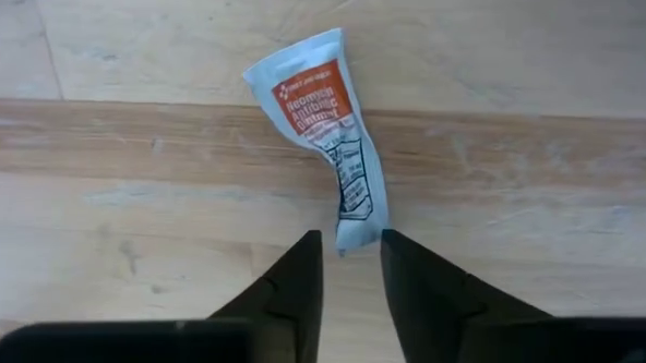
[request] What's the camera's distance to the point at <634, 3>?
A. 8.1cm
B. 15.8cm
[reply] A
[request] What distance separates the point at <232, 126> from the camera?
A. 6.7cm
B. 16.0cm
C. 10.3cm
[reply] C
[request] Report the depth value at the point at <468, 315>.
A. 3.6cm
B. 5.8cm
C. 2.3cm
[reply] B
